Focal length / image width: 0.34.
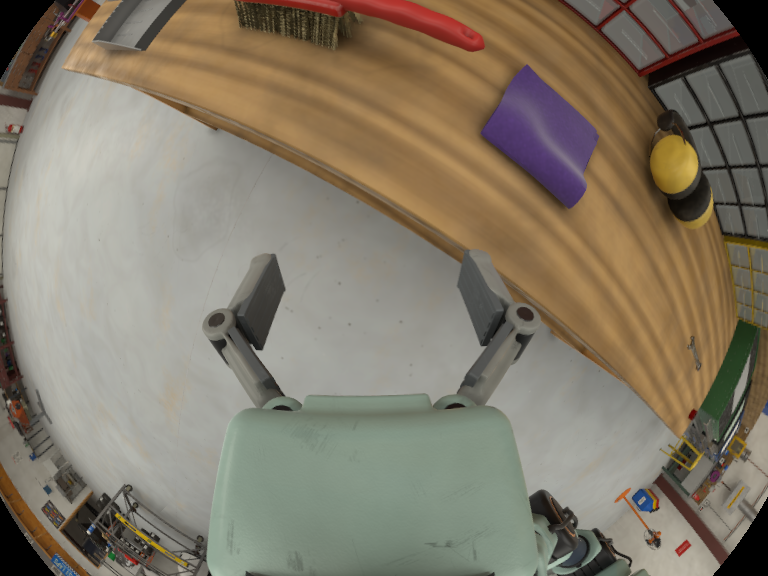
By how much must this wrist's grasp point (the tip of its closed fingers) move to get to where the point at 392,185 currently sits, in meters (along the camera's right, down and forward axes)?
(0.015, -0.079, 0.081)

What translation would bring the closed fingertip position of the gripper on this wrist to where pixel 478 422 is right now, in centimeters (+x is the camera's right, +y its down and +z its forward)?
(2.8, 4.0, -8.5)

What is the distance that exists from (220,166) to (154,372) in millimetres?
1435

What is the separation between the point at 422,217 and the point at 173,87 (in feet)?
1.155

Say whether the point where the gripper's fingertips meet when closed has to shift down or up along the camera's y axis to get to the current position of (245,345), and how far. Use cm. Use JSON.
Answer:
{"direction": "down", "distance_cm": 3.0}

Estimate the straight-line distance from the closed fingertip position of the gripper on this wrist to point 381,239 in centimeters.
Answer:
99.5

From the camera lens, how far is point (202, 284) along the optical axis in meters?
1.144

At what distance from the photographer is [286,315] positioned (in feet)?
3.864

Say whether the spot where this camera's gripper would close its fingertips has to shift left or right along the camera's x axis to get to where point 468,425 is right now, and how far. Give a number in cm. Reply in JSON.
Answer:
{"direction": "right", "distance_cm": 2.6}

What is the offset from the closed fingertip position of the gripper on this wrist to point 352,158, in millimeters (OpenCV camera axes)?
(-21, -104, 76)

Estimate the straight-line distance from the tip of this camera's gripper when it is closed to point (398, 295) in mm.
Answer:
1029

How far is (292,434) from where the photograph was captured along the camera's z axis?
4.8cm

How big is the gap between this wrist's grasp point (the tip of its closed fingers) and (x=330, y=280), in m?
1.036

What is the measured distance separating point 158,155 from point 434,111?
1675 millimetres

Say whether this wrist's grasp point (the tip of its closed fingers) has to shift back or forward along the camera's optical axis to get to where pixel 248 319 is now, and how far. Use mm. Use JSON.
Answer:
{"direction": "back", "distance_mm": 40}

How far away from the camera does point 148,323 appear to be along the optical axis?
119.0 cm

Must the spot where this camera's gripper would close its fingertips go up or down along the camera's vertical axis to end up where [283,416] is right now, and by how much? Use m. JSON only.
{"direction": "down", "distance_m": 0.040}

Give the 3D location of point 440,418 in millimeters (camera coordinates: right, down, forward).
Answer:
(13, 29, 53)

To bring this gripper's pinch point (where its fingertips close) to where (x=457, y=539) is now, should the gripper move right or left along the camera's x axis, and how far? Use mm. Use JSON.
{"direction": "right", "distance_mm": 21}

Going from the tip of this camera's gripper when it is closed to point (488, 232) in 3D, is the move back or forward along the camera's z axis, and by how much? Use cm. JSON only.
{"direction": "forward", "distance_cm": 9.0}
